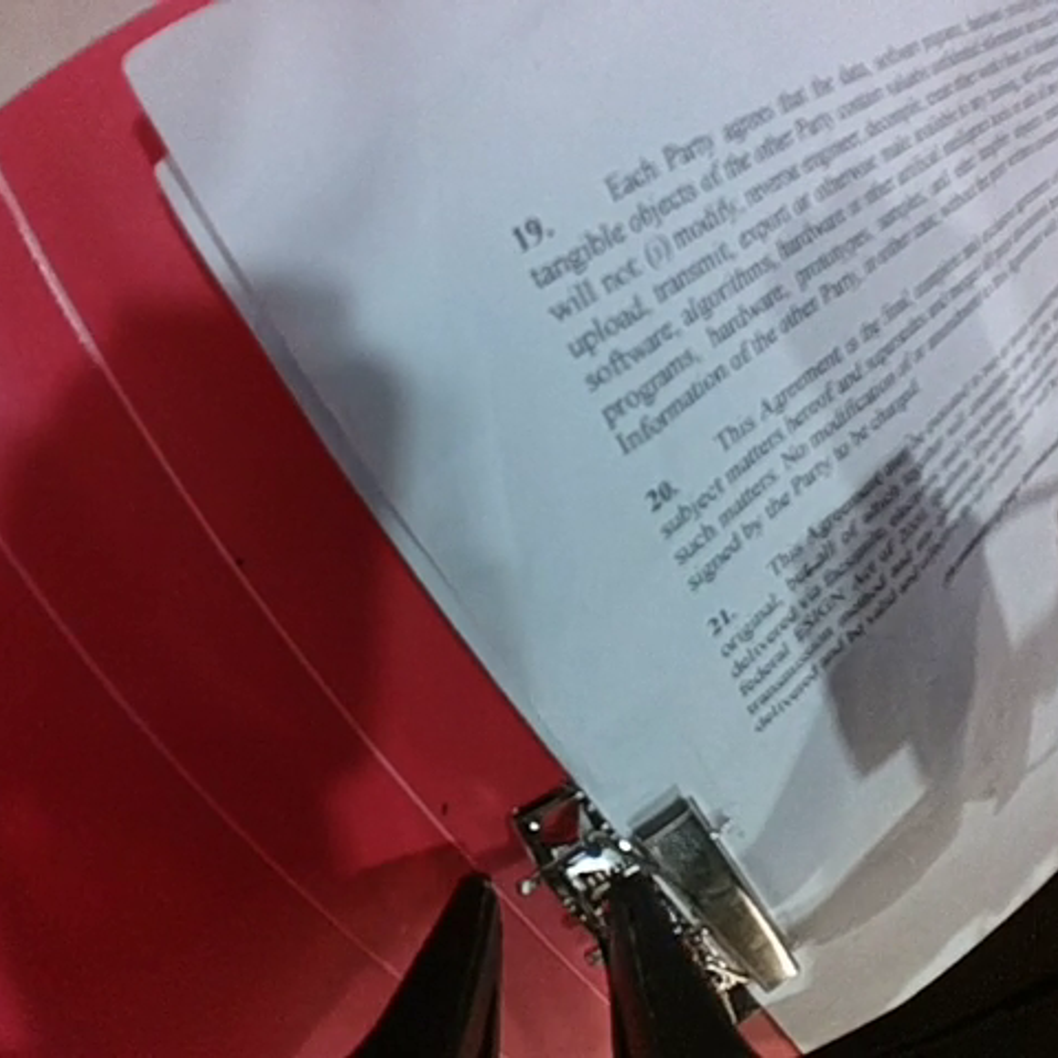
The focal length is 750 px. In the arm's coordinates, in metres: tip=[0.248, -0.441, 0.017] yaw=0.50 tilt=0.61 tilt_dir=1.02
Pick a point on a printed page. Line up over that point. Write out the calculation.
Printed page: pixel (726, 329)
Going straight down, the gripper lands at: (533, 885)
Offset right in the picture ≈ 0.031 m
Offset up in the picture ≈ 0.077 m
Picture right, in the arm's axes = (cos(yaw), sin(yaw)) = (cos(0.50), sin(0.50)) = (0.878, 0.479)
Picture up, in the arm's axes = (-sin(yaw), cos(yaw)) = (-0.479, 0.878)
Move = offset right · picture right + offset up · picture up = 0.031 · (0.878, 0.479) + 0.077 · (-0.479, 0.878) = (-0.010, 0.082) m
Goal = tip + move = (0.248, -0.441) + (-0.010, 0.082) = (0.238, -0.359) m
Length of the move = √((-0.010)² + 0.082²) = 0.083 m
Lined up before moving (within 0.02 m)? 0.083 ≥ 0.02, so no
